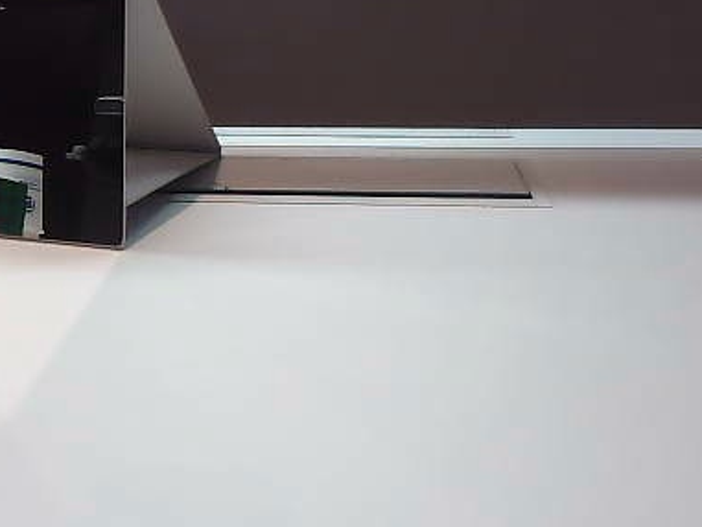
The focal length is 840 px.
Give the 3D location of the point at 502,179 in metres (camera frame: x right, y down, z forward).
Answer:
(0.127, -0.071, 0.720)

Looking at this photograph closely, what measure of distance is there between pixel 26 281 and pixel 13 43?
171 millimetres

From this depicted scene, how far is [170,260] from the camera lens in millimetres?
566

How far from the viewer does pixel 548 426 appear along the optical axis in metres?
0.410

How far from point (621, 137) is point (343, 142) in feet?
0.852

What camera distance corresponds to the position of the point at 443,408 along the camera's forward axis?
420mm

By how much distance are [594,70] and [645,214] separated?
170 mm

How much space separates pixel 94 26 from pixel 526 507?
41.0cm

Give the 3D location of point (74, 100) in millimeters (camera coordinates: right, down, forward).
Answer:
(-192, -114, 569)

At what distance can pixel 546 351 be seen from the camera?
47.1 cm

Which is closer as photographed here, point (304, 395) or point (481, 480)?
point (481, 480)

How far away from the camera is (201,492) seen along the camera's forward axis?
35.9 centimetres

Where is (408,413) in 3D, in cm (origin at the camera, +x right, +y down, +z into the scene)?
(2.8, 7.3, 41.5)

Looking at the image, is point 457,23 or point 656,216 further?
point 457,23

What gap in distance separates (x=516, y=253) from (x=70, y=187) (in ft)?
1.034

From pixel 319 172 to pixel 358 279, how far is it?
20.5 cm

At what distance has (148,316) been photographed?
1.628ft

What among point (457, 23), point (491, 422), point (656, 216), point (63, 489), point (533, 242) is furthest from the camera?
point (457, 23)

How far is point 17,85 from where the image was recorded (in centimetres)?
57.5

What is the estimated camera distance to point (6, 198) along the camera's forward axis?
0.590 metres

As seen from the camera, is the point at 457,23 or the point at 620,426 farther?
the point at 457,23

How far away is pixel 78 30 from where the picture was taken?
559 mm

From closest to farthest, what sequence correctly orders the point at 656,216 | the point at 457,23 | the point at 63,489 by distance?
the point at 63,489 < the point at 656,216 < the point at 457,23
